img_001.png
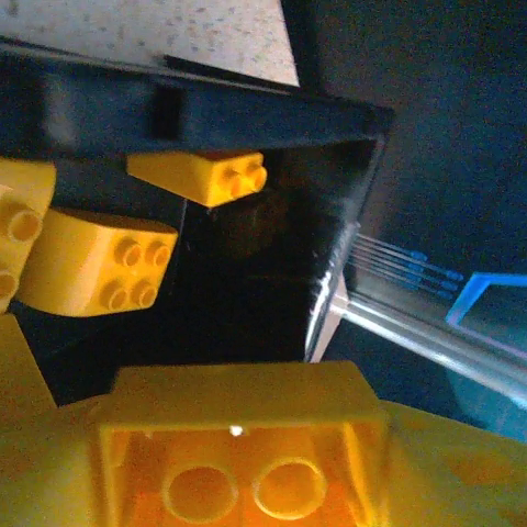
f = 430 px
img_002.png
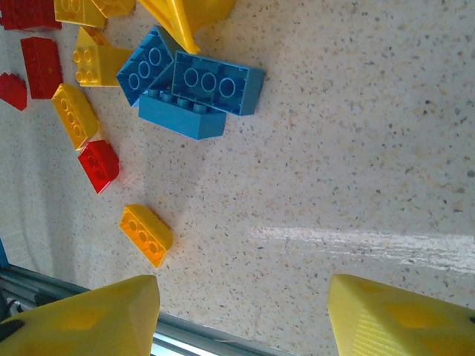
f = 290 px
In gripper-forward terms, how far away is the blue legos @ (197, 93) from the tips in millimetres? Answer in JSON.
{"estimate_mm": 147}
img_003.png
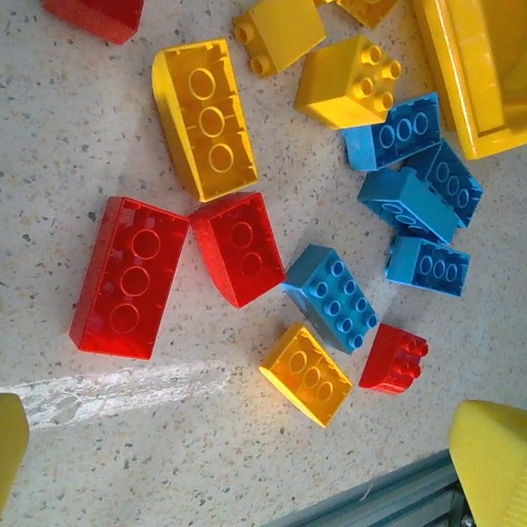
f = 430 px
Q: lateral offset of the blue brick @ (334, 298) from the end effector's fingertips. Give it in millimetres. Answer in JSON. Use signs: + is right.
{"right_mm": 56}
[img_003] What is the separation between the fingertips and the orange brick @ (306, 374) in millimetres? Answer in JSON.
{"estimate_mm": 157}
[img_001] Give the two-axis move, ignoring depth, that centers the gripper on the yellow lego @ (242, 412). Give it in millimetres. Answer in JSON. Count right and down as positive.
{"right_mm": 0, "down_mm": -15}
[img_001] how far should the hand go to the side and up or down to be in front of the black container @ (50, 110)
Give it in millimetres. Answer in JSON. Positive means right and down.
{"right_mm": -18, "down_mm": -67}
